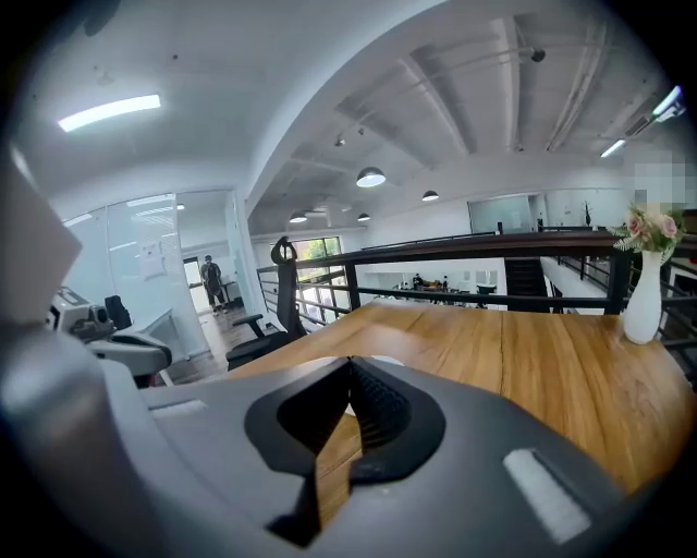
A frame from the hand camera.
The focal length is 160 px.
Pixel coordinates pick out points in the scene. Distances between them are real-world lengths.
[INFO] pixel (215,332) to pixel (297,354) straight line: 3.4 meters
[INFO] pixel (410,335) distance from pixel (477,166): 6.1 meters
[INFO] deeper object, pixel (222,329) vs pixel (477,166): Pixel (477,166)
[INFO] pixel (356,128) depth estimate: 2.6 meters
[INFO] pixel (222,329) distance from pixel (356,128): 4.9 meters
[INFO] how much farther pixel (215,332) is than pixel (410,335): 2.2 meters
